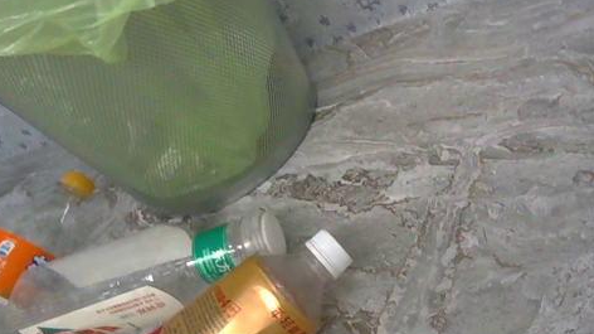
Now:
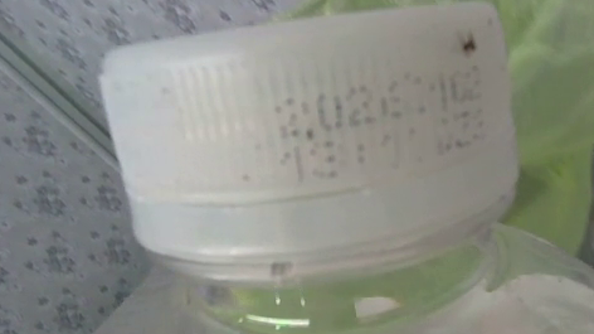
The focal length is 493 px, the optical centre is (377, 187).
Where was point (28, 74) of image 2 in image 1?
out of view
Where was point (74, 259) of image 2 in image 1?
out of view
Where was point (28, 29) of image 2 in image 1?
out of view
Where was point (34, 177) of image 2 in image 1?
out of view
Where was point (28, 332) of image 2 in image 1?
out of view
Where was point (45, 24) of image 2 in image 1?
out of view
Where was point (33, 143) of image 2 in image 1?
out of view
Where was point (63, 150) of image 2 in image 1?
out of view
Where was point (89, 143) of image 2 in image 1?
out of view
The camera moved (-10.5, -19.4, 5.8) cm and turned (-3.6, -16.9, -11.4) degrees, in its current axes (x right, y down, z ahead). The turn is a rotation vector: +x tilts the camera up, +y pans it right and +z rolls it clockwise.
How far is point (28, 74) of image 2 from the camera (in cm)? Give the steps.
Same point in image 1: out of view, so can't triangulate
Depth by eye ~ 67.5 cm
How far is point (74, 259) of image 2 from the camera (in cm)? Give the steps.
Same point in image 1: out of view, so can't triangulate
Depth by eye ~ 73.5 cm
